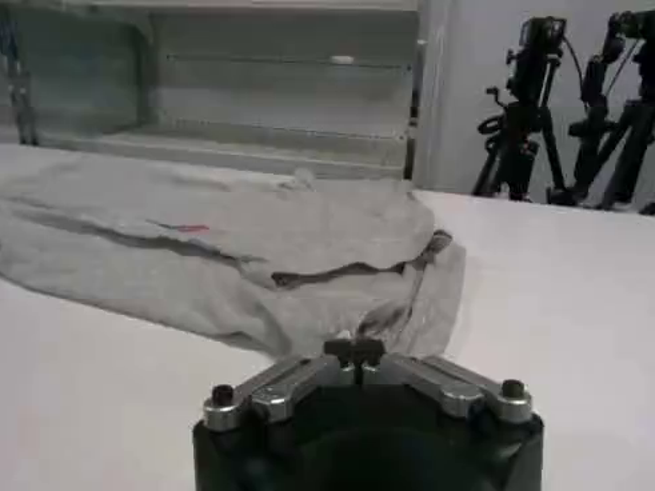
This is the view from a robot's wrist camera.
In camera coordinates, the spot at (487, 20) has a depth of 1.320 m.
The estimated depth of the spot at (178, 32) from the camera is 1.420 m.
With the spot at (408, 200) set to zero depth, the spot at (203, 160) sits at 0.582 m.
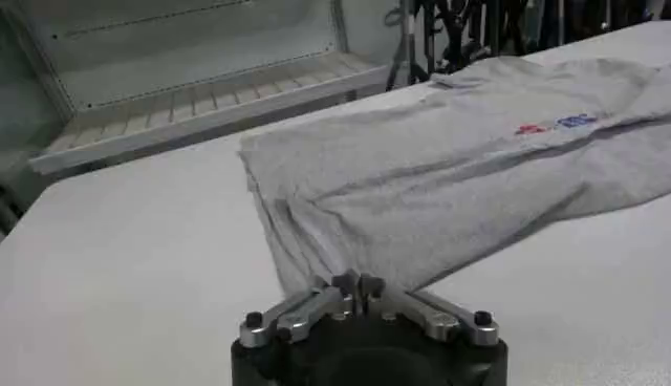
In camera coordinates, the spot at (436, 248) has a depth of 0.260 m.
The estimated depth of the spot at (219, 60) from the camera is 1.144 m.
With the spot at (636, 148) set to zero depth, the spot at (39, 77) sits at 0.636 m.
